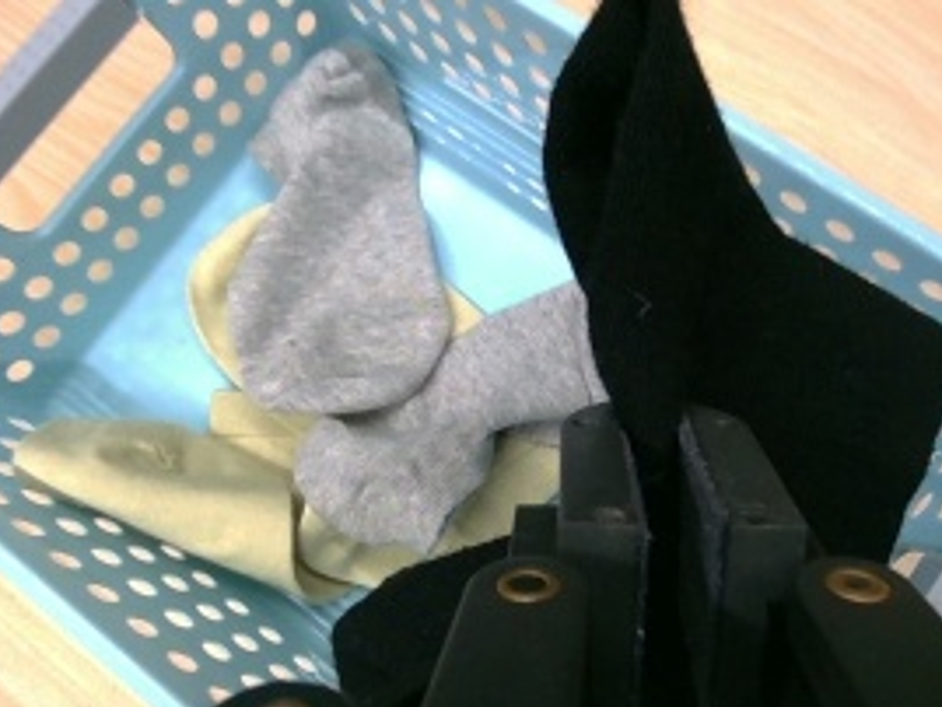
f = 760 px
Query: Taking the blue basket at x=12, y=327 as the fixed target, in which direction, right or left, must the grey sock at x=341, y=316 travel within the frame?
Result: Left
Query: is the grey sock narrow enough for a gripper opening of 0.031 m?
Result: Nope
